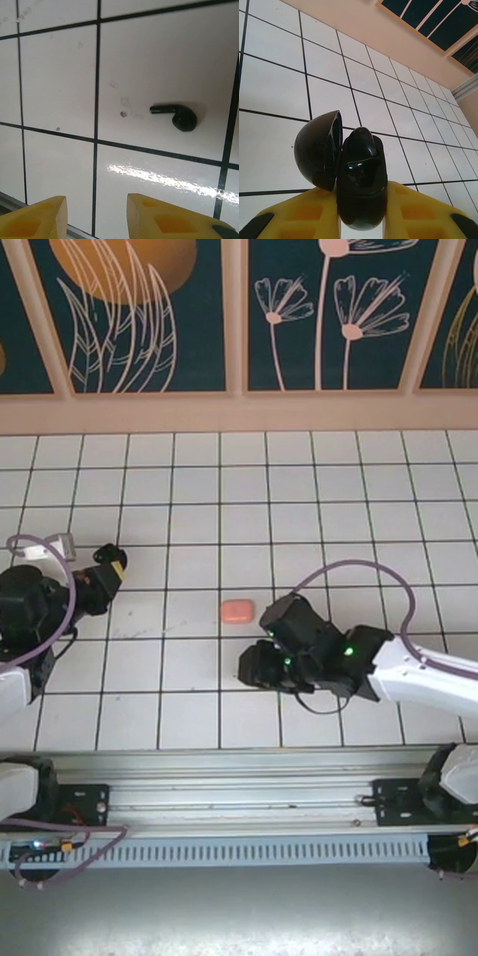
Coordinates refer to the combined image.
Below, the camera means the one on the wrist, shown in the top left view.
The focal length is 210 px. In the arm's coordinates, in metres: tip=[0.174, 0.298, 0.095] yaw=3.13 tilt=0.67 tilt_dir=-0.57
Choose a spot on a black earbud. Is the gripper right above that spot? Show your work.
Black earbud: pixel (176, 115)
Where the gripper would land: (155, 161)
Offset right in the image: about 0.016 m
Offset up in the image: about 0.036 m
Image right, in the arm's axes = (cos(yaw), sin(yaw)) = (cos(3.13), sin(3.13)) = (-1.000, 0.012)
Image up, in the arm's axes = (-sin(yaw), cos(yaw)) = (-0.012, -1.000)
Move = offset right * image right + offset up * image up = 0.016 * (-1.000, 0.012) + 0.036 * (-0.012, -1.000) = (-0.016, -0.036) m
New position = tip + move = (0.174, 0.298) + (-0.016, -0.036) = (0.158, 0.262) m
Length of the move = sqrt((-0.016)^2 + (-0.036)^2) = 0.039 m
Lined up (within 0.02 m)? 0.039 >= 0.02, so no
